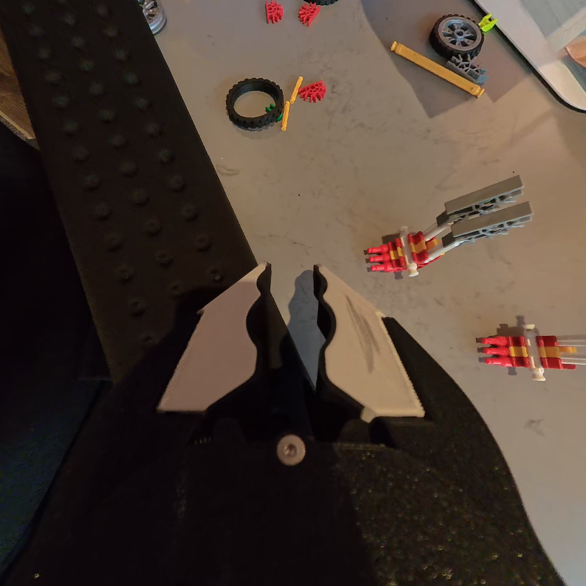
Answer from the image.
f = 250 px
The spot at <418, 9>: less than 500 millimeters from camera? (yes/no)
Yes.
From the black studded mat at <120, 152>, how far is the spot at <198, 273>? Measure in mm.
97 millimeters.
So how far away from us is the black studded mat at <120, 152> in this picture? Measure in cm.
15.8 centimeters.
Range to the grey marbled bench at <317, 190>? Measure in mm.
184 millimeters.
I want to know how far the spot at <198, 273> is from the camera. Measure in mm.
144 millimeters.
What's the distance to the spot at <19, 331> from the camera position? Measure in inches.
5.9 inches.
